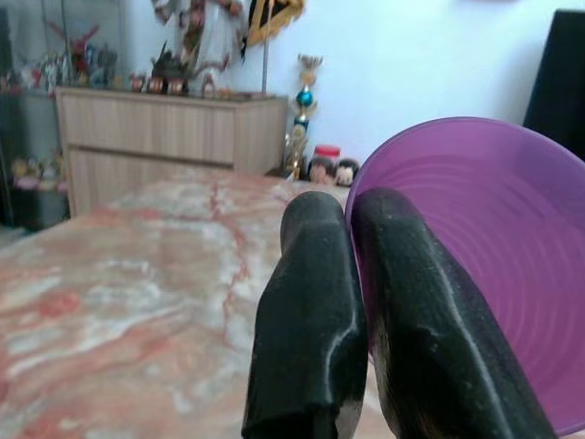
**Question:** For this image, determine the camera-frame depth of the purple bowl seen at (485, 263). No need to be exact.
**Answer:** 130mm from the camera.

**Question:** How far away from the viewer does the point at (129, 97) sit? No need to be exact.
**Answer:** It's roughly 1054mm from the lens.

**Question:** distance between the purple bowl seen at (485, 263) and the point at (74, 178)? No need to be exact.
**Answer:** I'd say 1305mm.

